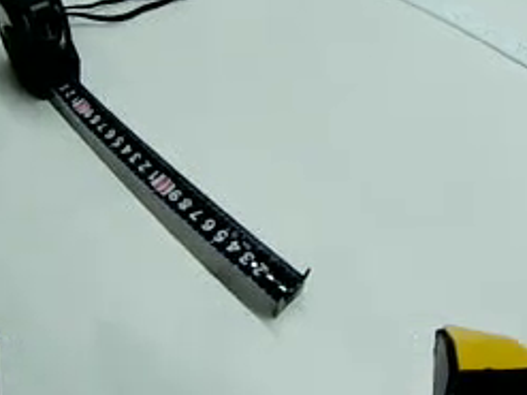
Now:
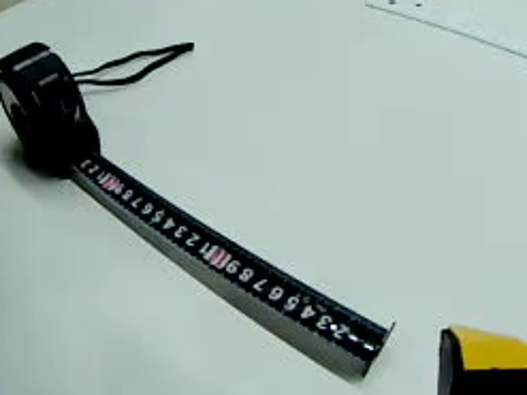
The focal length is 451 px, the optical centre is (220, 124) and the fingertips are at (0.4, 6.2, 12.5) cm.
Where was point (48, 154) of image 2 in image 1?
[31, 75]
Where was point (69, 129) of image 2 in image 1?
[53, 54]
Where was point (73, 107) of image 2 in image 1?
[59, 35]
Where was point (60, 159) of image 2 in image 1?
[42, 81]
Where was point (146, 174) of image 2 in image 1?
[118, 105]
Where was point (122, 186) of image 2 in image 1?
[92, 111]
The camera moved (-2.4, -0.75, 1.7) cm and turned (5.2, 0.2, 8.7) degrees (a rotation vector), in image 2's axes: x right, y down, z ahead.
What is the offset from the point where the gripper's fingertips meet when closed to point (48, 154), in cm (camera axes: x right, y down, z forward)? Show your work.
In image 1: (31, 75)
Lens distortion: too large to triangulate
Estimated depth ≈ 31.4 cm
Right of the camera ≈ -12.7 cm
Down from the camera ≈ 2.2 cm
From the fingertips = (right, down, depth) − fingertips = (-12.7, 2.2, 31.4) − (0.4, 6.2, 12.5) = (-13.1, -4.0, 18.9) cm
Would closing now pinch that exact spot? no
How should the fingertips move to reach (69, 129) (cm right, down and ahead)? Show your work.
In image 1: (53, 54)
Lens distortion: too large to triangulate
Estimated depth ≈ 30.8 cm
Right of the camera ≈ -10.7 cm
Down from the camera ≈ 0.3 cm
From the fingertips = (right, down, depth) − fingertips = (-10.7, 0.3, 30.8) − (0.4, 6.2, 12.5) = (-11.1, -5.9, 18.3) cm
Would closing now pinch that exact spot? no
